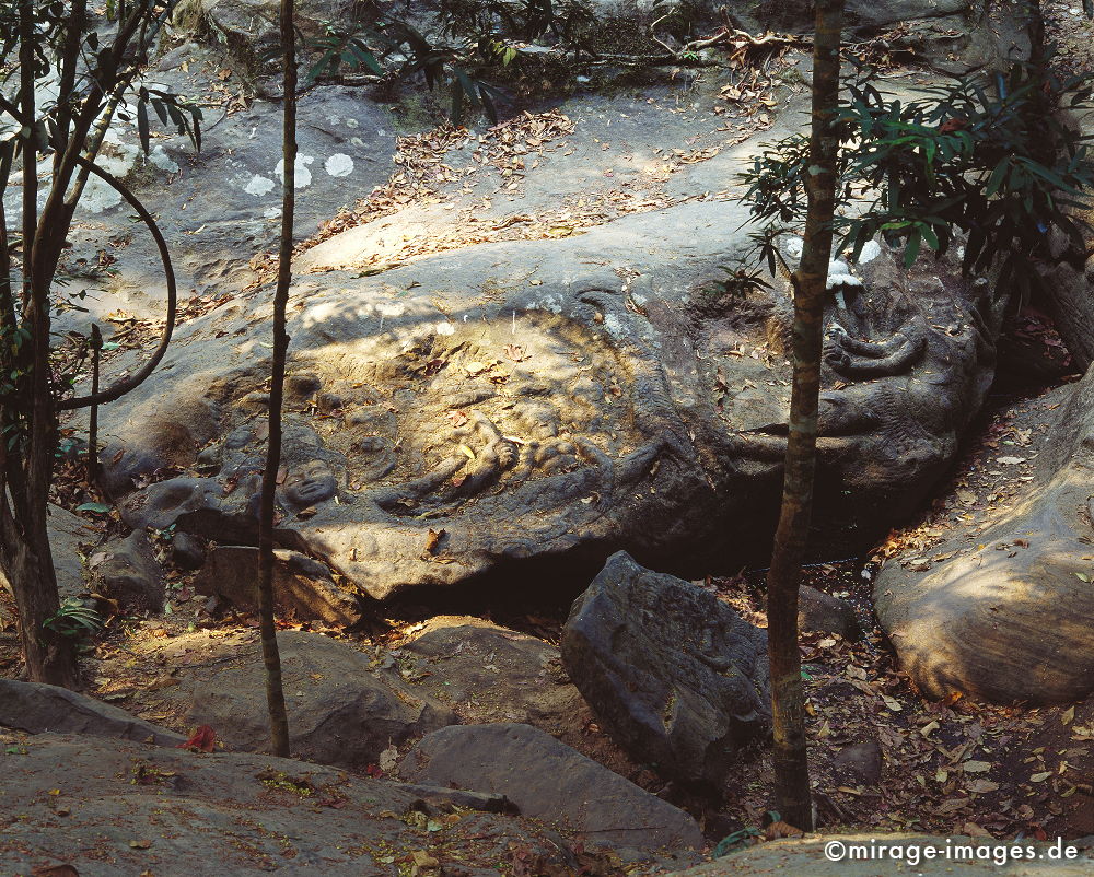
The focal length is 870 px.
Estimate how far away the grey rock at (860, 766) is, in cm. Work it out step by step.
Edges: (832, 763), (882, 763)
Physical size ~ 24.4 cm
Size in the image = 882 - 832 = 50 px
Distance from the camera = focal length * physical size / size in the image = 870 * 24.4 / 50 = 424.6 cm
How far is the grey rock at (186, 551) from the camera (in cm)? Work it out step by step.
Edges: (186, 533), (186, 569)
Physical size ~ 21.3 cm
Size in the image = 569 - 533 = 36 px
Distance from the camera = focal length * physical size / size in the image = 870 * 21.3 / 36 = 514.8 cm
